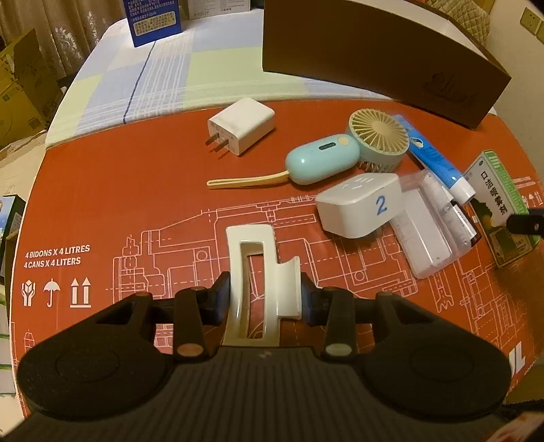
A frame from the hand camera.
**Tell me the distance from the viewpoint to the point at (331, 254). I need it in meters.**
Close to 0.188 meters.

**What's the depth to the point at (168, 241) (meters)?**
Maybe 0.187 meters.

**Please report the distance between the lens and the white adapter block at (357, 206). I need it in meters.**
Roughly 0.154 meters from the viewpoint.

